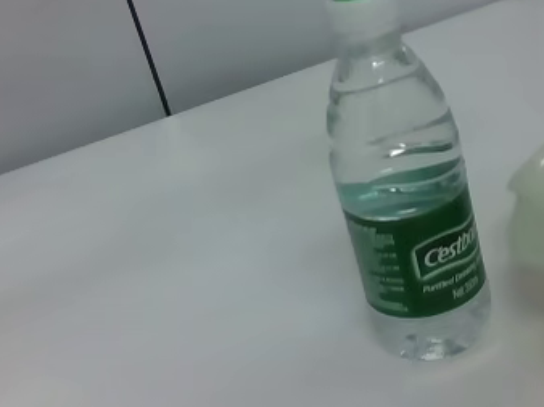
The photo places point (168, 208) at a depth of 0.700 metres.
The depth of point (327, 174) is 0.684 metres.
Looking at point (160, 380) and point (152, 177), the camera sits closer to point (160, 380).
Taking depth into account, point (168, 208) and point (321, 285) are 0.180 metres apart.
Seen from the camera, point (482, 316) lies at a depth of 0.472 metres.
